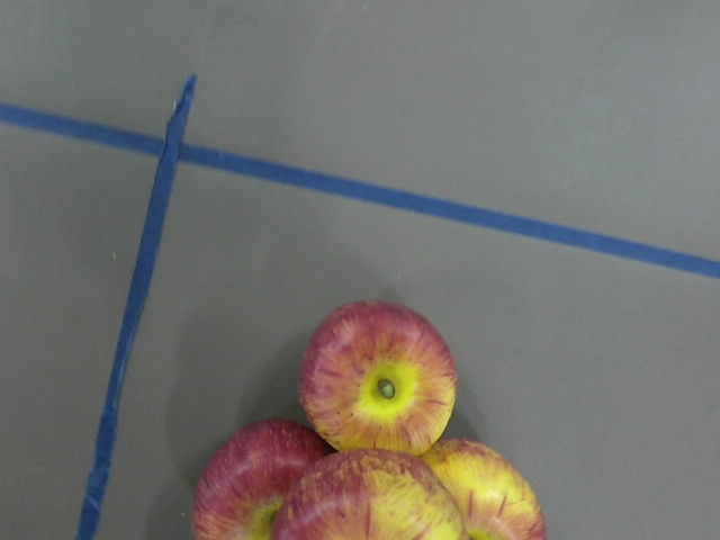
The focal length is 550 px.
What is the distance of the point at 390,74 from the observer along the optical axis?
0.29 meters

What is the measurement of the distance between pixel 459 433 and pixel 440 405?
0.07 meters

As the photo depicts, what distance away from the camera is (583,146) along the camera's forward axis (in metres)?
0.30

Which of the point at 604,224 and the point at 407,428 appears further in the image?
the point at 604,224

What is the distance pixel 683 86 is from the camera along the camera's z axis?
30.7 cm

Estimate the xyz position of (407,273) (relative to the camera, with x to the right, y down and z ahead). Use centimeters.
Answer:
(0.0, 0.2, 28.4)

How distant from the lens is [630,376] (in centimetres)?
29.4

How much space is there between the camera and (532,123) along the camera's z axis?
0.969ft

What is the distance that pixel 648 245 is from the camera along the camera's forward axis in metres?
0.30

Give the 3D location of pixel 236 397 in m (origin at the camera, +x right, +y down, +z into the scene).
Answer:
(-0.084, 0.063, 0.271)

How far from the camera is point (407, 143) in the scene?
288 millimetres

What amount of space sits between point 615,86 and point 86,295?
0.30 m

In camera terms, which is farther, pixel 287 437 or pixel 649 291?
pixel 649 291

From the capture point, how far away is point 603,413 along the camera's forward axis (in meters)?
0.29

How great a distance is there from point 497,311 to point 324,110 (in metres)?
0.14

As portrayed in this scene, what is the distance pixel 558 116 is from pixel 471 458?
0.18 m

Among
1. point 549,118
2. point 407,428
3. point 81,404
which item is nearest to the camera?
point 407,428

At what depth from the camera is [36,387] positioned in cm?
26.2

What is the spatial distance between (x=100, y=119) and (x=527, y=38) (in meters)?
0.23

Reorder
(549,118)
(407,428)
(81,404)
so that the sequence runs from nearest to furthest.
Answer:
(407,428) < (81,404) < (549,118)

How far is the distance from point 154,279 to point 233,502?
0.12 m

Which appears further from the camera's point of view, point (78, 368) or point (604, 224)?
point (604, 224)

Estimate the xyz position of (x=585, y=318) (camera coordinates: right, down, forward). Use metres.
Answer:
(0.095, 0.026, 0.293)
